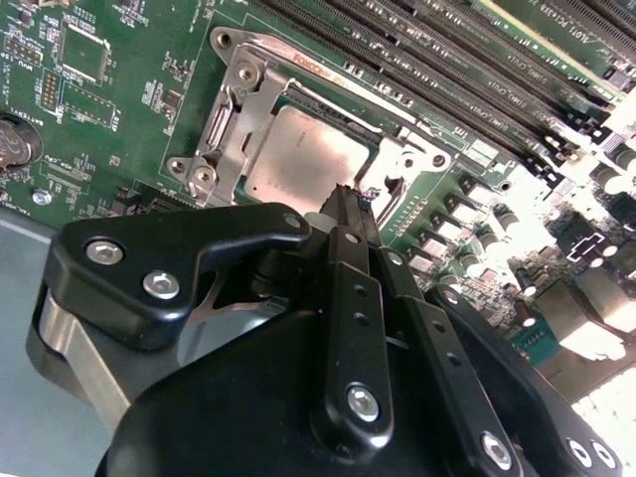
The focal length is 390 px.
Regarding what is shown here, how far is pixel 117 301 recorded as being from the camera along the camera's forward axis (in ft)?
0.215

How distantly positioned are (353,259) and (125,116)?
11.4cm

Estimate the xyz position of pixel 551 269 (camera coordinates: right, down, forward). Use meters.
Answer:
(0.113, 0.016, 0.189)

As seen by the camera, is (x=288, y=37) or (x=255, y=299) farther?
(x=288, y=37)

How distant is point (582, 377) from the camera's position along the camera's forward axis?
0.614 feet

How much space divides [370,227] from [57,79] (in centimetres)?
13.3

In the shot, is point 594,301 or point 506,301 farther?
point 506,301

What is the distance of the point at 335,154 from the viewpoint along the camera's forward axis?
0.152 metres

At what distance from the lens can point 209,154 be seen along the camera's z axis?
0.523 feet

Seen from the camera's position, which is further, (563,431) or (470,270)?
(470,270)

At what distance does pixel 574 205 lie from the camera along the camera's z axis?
0.169 m

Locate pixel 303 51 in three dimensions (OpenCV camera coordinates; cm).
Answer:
(-0.5, -6.6, 13.9)

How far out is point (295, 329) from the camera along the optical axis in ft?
0.268

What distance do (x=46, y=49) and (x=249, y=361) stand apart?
14.8 centimetres

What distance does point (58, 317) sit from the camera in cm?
7.1

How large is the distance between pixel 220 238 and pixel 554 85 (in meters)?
0.131

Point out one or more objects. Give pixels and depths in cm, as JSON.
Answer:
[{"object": "cpu cover", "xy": [233, 130], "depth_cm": 15.1}, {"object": "motherboard", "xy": [88, 120], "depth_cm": 15.9}]

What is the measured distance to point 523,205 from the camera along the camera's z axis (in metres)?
0.170
